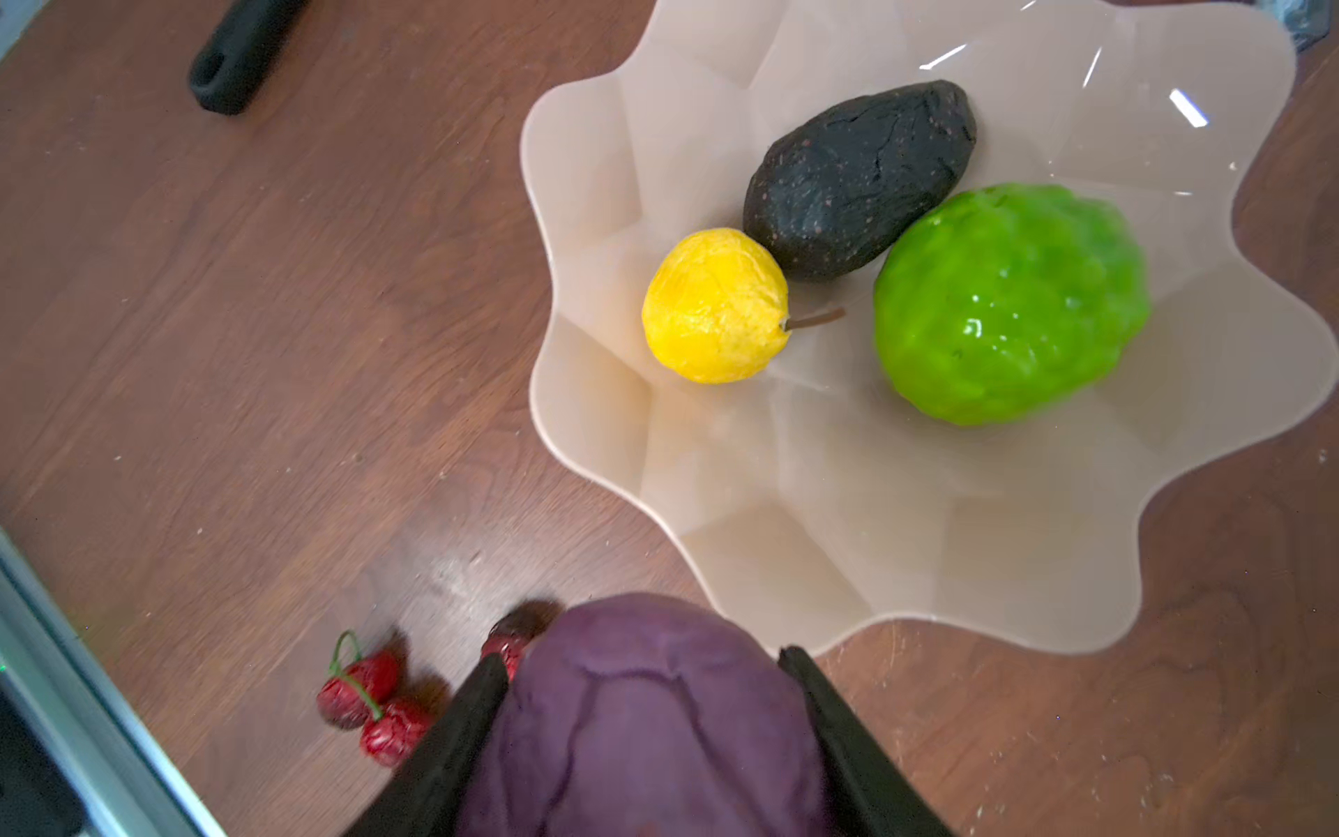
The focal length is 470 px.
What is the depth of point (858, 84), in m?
0.186
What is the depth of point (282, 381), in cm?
24.3
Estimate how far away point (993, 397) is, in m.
0.149
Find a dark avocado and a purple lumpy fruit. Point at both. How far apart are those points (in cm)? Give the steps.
Dark avocado: at (867, 167), depth ≈ 15.9 cm
Purple lumpy fruit: at (653, 734), depth ≈ 6.3 cm
Offset across the image ≈ 13.9 cm
Depth offset = 15.9 - 6.3 = 9.6 cm
Straight-line distance = √(offset across the image² + depth offset²) = √(13.9² + 9.6²) = 16.9 cm
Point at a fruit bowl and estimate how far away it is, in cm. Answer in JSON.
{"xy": [844, 513], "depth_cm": 18.4}
